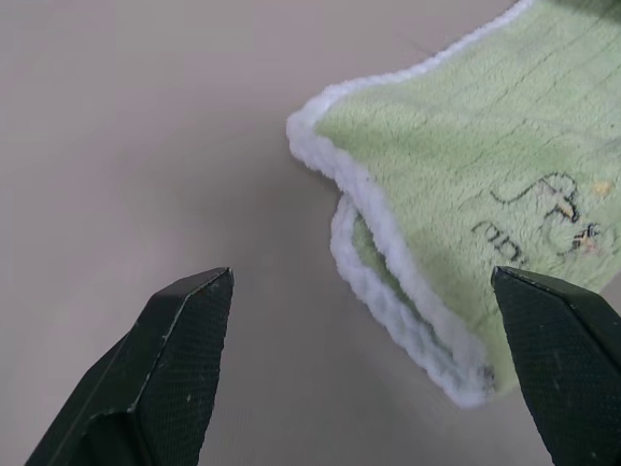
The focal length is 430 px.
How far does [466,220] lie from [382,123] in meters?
0.048

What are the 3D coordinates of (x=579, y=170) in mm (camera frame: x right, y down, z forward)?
(102, -24, 157)

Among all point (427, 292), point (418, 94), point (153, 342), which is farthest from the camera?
point (418, 94)

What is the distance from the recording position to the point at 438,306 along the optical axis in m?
0.128

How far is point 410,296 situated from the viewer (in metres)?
0.132

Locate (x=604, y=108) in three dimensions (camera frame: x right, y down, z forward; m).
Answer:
(0.128, -0.055, 0.181)

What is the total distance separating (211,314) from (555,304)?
2.63 inches

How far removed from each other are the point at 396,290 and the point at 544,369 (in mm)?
62

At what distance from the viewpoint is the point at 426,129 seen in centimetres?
16.0

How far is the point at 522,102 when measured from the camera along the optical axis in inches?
7.01

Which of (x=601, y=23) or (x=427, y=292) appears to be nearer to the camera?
(x=427, y=292)

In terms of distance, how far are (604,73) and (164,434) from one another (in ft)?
0.756

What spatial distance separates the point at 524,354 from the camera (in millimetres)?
86

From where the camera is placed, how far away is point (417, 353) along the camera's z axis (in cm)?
13.2

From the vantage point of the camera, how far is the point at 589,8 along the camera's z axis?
0.213 meters

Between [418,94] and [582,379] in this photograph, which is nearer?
[582,379]

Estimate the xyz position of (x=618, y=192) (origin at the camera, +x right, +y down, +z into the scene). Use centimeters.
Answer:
(11.5, -1.5, 15.4)

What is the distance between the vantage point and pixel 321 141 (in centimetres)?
15.9

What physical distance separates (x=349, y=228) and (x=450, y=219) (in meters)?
0.035

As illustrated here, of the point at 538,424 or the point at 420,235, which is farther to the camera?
the point at 420,235

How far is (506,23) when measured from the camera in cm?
20.9

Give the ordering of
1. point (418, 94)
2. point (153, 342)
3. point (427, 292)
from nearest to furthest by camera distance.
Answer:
point (153, 342), point (427, 292), point (418, 94)

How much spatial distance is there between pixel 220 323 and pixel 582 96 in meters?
0.185
